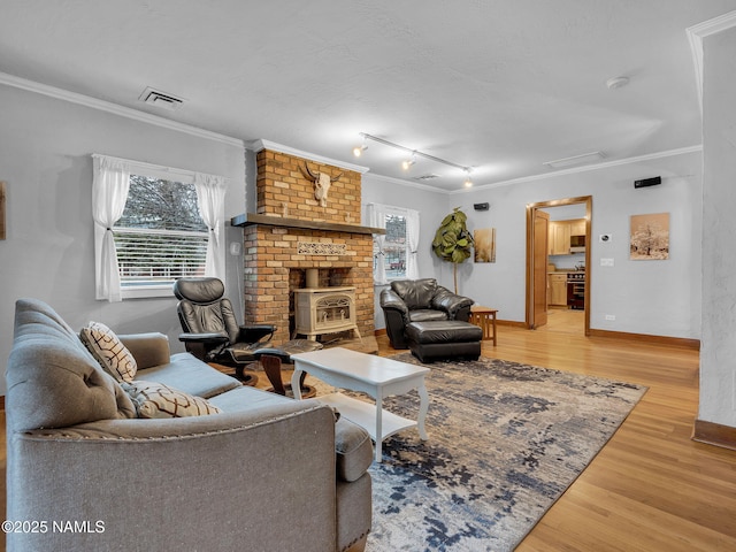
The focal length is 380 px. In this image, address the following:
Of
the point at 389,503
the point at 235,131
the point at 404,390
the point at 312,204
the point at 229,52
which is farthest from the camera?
the point at 312,204

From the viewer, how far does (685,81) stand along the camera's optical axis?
3.04 meters

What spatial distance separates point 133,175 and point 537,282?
608 centimetres

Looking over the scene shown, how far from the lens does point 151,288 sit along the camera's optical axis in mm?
3801

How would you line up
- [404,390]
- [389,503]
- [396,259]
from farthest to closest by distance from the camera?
[396,259] > [404,390] > [389,503]

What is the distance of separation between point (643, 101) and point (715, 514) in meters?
3.33

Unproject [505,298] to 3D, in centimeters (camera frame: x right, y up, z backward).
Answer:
(245, -40, -671)

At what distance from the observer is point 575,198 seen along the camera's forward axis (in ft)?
19.1

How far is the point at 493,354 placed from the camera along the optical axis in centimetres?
466

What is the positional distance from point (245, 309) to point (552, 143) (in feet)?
13.9

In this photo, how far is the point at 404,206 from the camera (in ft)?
21.4

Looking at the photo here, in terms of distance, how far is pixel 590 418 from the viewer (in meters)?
2.71

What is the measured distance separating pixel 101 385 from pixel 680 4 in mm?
3299

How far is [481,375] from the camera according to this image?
3.76 metres

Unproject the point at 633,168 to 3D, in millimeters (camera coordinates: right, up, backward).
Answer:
(3731, 1514, -5312)

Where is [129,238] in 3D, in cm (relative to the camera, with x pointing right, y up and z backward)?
(-234, 37, -370)

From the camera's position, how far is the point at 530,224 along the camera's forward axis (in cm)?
636

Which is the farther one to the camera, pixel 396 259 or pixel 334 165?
pixel 396 259

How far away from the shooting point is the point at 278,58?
2711mm

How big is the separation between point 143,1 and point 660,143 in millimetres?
5447

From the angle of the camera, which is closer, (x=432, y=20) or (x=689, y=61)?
(x=432, y=20)

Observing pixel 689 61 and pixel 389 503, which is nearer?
pixel 389 503

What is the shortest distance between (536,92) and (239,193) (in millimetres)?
3291
